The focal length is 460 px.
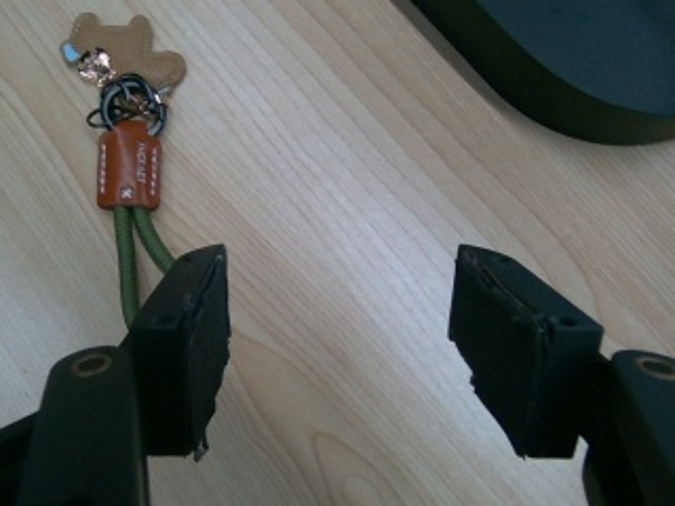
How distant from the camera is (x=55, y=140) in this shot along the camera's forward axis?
0.196 metres

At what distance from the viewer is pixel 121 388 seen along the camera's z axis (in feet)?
0.198

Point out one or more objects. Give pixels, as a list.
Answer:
- keyring (131,159)

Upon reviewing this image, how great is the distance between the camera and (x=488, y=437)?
0.188 metres

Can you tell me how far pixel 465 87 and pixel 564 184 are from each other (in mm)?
62

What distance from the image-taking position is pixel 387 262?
0.198 metres

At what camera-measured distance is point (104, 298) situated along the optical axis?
18.5 cm

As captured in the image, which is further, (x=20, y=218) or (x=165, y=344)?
(x=20, y=218)

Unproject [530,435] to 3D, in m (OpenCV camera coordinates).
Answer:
(0.031, 0.029, 0.076)

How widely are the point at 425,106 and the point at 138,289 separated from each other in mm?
150

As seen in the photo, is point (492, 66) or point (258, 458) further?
point (492, 66)

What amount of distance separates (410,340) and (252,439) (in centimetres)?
7.5

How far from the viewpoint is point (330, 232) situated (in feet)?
0.650

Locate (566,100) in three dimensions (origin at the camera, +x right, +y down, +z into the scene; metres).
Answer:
(0.093, -0.063, 0.195)

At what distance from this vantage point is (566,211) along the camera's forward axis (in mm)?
208

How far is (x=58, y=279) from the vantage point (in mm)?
185

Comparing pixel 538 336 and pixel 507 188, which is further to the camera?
pixel 507 188

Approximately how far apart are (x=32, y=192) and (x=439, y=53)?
19.5cm
